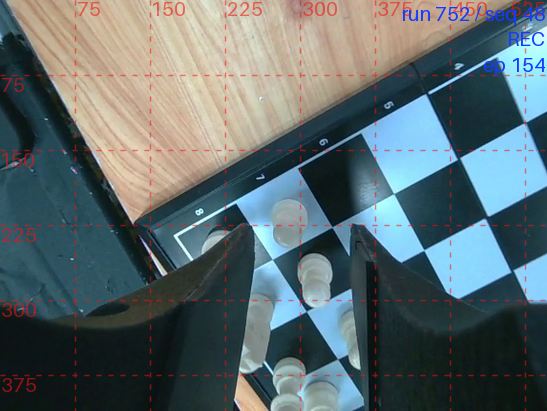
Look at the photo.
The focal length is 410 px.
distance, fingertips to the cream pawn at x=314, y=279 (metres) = 0.041
